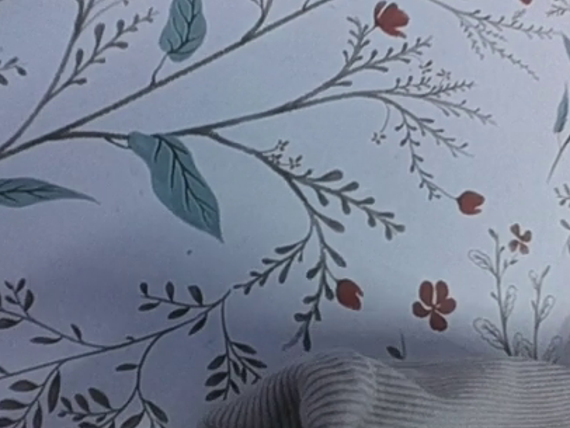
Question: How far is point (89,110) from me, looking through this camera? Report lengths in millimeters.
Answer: approximately 135 millimeters

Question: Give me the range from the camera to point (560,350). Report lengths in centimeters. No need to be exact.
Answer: approximately 16 centimeters

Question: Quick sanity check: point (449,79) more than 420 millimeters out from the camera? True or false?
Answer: false

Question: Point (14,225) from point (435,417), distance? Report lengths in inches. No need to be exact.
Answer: approximately 5 inches

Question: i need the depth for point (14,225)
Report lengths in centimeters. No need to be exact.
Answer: approximately 12 centimeters

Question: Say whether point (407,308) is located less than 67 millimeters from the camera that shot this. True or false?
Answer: false

